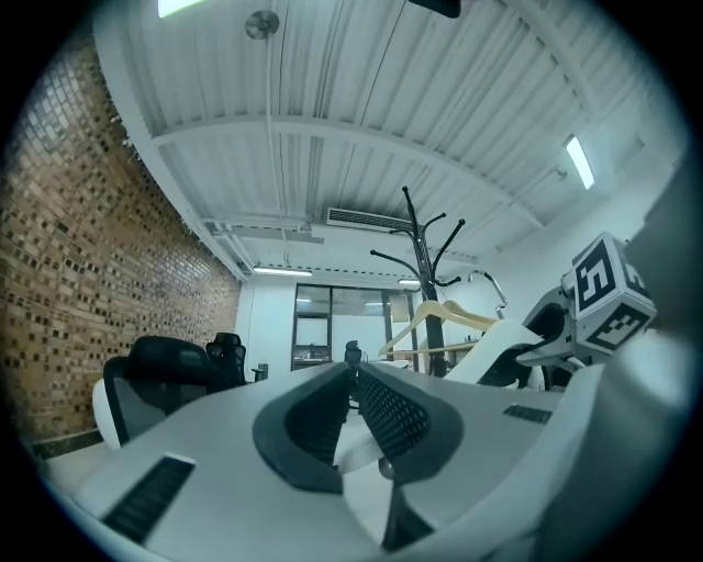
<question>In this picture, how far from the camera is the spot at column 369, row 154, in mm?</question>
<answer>2344 millimeters</answer>
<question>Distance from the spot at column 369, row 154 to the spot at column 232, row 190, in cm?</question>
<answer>272.0 centimeters</answer>
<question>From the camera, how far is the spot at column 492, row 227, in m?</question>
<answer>3.920 meters</answer>
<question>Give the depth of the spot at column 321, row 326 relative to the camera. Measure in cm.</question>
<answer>641.7 centimeters</answer>
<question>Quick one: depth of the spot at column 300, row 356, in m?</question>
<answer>5.676 meters</answer>
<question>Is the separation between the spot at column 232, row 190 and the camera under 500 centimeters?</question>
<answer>Yes</answer>
